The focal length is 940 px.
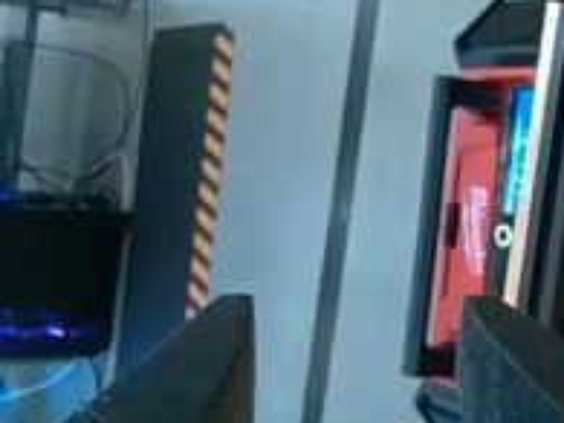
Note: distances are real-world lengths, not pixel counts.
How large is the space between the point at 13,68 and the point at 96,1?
38.2 centimetres

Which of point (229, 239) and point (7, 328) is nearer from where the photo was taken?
point (229, 239)

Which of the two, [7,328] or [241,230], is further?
[7,328]

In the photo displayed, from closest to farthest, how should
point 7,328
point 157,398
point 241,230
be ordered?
point 157,398 → point 241,230 → point 7,328

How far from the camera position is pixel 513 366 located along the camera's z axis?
0.086 meters

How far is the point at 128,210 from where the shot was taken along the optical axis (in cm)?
287.8

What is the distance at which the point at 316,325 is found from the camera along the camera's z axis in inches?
81.00

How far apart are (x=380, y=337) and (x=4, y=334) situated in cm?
138.3

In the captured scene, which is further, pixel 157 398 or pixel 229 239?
pixel 229 239

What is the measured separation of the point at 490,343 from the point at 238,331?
0.025m

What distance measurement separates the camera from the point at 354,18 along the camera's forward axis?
1991mm

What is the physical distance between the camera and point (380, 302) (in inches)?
73.76

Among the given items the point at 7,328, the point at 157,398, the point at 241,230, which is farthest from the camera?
the point at 7,328

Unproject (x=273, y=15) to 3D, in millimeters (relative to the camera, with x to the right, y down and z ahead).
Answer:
(-22, -480, 2284)

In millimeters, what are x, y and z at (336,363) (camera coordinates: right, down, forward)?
(115, 318, 1988)

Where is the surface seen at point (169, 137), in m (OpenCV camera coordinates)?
(-0.322, -0.213, 2.677)

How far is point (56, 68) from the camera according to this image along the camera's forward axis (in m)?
3.333

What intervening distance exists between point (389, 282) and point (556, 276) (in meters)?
1.480

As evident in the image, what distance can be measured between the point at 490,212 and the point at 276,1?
4.403ft

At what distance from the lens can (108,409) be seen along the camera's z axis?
7.5cm

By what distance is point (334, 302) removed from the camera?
1999 mm

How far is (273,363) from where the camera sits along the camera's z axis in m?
2.200

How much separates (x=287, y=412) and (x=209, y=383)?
209.5cm
